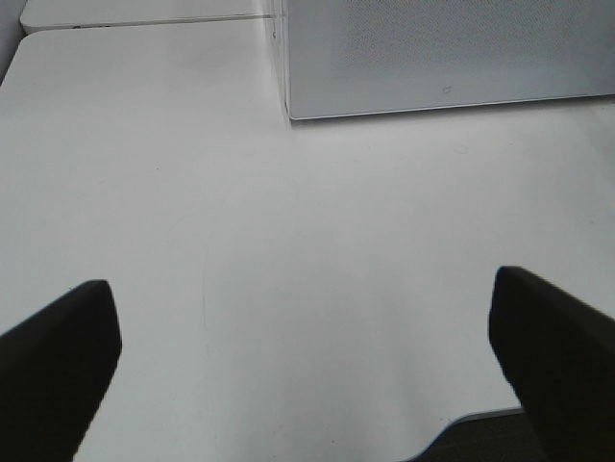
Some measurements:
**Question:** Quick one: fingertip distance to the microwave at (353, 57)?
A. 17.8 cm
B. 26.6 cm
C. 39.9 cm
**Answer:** C. 39.9 cm

